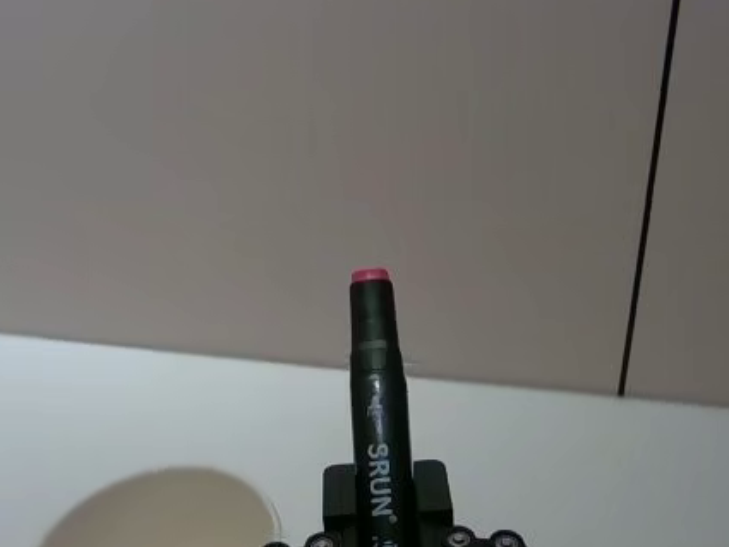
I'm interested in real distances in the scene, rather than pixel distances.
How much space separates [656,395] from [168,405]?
0.365 meters

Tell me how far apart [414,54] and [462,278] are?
161 mm

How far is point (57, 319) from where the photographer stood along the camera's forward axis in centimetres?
61.0

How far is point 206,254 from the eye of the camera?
1.768 ft

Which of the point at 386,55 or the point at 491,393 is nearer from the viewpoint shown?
the point at 386,55

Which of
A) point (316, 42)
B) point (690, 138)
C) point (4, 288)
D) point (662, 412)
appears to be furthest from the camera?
point (4, 288)

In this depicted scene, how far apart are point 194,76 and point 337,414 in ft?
0.862

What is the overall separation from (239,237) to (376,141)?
13.6 cm

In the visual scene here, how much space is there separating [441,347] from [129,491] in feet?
0.969

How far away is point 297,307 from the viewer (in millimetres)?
539

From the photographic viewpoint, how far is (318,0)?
0.432 metres

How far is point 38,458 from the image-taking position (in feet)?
1.534

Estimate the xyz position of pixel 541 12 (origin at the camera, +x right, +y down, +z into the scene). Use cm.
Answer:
(10.5, -15.5, 40.2)

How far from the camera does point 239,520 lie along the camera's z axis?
27.4 centimetres

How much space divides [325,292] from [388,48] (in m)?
0.189

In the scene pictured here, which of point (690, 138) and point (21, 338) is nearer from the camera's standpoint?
point (690, 138)

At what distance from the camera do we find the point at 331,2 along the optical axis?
1.411ft

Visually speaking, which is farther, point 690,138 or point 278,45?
point 278,45

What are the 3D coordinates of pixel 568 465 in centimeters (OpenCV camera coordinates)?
(13.3, 12.6, 43.8)

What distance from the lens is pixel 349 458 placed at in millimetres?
458

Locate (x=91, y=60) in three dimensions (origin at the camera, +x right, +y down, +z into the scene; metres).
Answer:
(-0.197, -0.154, 0.490)

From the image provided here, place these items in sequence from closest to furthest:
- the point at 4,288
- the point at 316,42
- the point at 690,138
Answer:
the point at 690,138 → the point at 316,42 → the point at 4,288

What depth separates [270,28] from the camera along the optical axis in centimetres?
44.7
